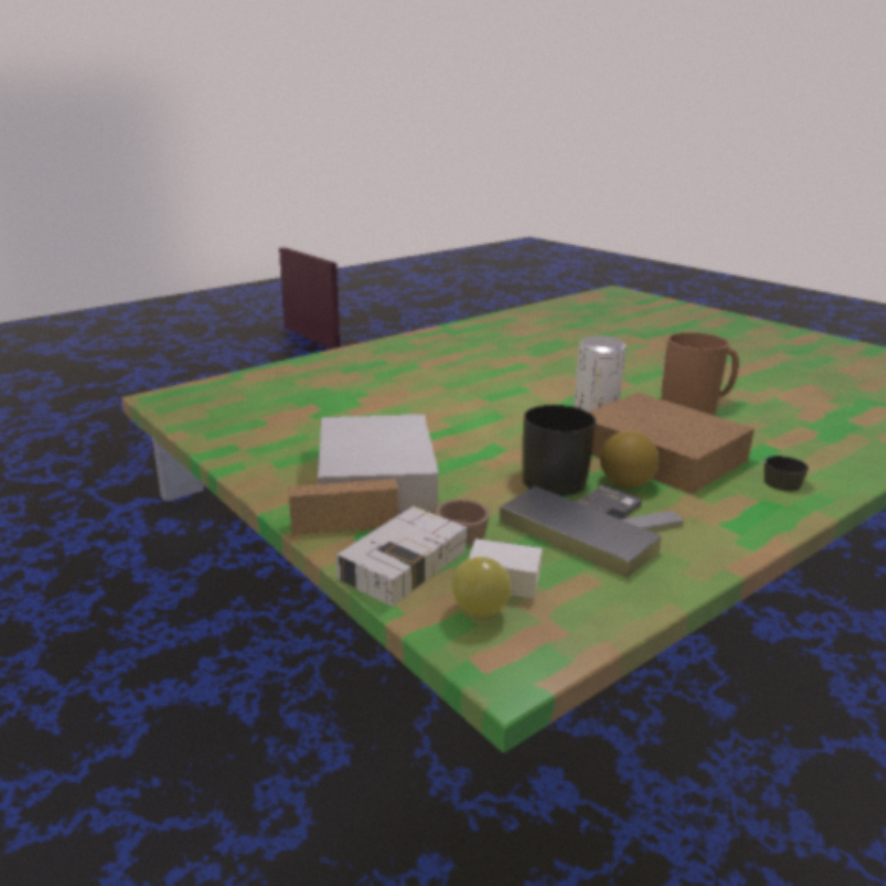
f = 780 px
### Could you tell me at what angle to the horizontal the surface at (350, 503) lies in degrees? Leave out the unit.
90

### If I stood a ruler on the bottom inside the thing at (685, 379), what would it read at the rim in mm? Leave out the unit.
111

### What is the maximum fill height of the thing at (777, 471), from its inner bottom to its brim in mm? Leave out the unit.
24

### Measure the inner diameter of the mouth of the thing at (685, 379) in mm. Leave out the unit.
80

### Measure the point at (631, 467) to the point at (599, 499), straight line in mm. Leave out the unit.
56

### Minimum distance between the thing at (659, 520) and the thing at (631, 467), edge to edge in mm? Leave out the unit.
56

